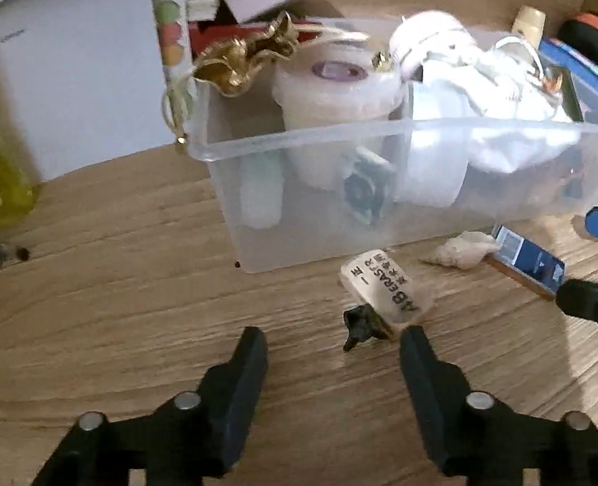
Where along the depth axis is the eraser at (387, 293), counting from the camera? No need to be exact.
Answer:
Around 0.14m.
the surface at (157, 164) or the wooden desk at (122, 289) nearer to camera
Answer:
Going with the wooden desk at (122, 289).
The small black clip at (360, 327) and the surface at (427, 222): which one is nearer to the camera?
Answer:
It's the small black clip at (360, 327).
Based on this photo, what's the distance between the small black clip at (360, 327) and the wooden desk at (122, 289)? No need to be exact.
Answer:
roughly 0.12m
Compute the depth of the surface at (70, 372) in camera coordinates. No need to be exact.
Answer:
The camera is 0.13m from the surface at (70, 372).
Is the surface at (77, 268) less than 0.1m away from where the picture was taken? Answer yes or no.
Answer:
no
